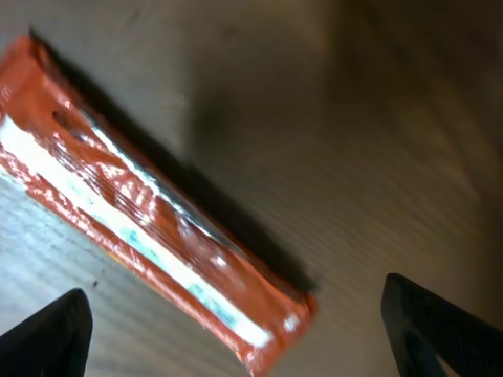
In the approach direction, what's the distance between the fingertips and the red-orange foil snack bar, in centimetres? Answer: 4.5 cm
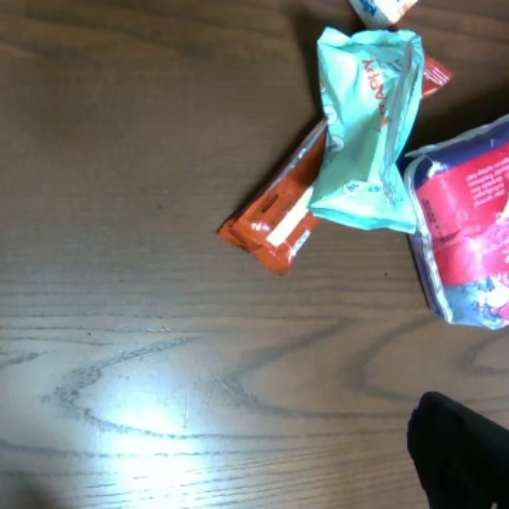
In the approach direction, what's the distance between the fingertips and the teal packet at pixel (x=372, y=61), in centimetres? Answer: 21.0 cm
